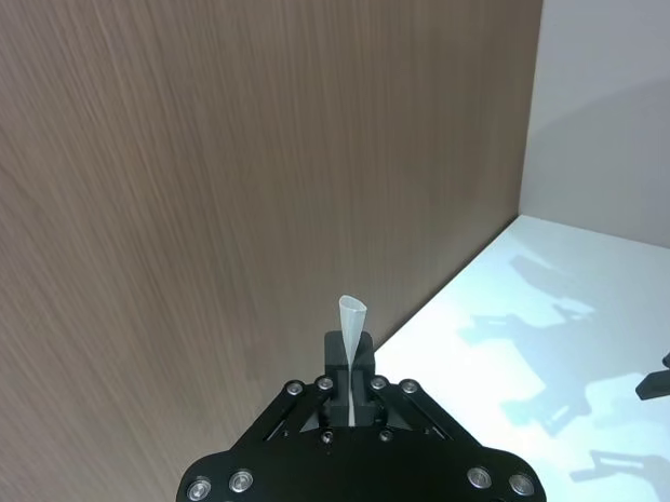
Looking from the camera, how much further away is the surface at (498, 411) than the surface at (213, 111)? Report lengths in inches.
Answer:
Subtracting the depth of the surface at (213, 111) from that of the surface at (498, 411) gives 6 in.
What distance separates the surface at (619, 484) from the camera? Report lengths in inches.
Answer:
The surface at (619, 484) is at a depth of 14 in.
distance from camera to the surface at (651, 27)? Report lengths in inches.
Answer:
The z-distance from the camera to the surface at (651, 27) is 21 in.
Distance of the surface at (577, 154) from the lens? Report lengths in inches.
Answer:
In camera coordinates, the surface at (577, 154) has a depth of 26 in.
